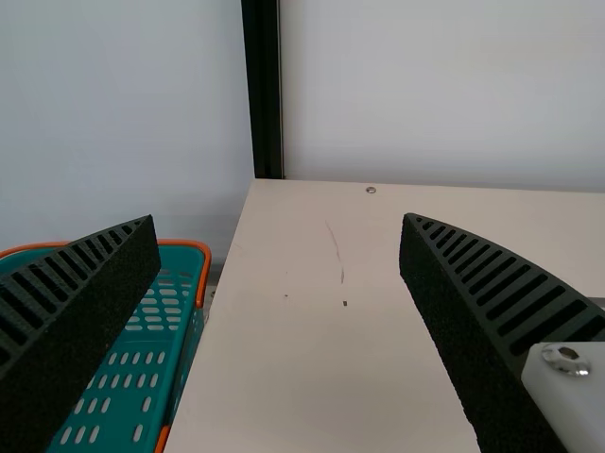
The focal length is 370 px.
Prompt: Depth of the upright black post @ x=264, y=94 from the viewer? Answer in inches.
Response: About 18.6 in.

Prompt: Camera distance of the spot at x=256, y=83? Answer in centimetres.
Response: It's 46.0 cm away.

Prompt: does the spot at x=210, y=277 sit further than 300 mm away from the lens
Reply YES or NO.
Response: YES

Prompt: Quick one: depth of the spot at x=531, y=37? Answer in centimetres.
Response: Looks like 45.4 cm.

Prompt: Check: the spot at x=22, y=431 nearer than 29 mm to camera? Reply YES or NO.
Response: NO

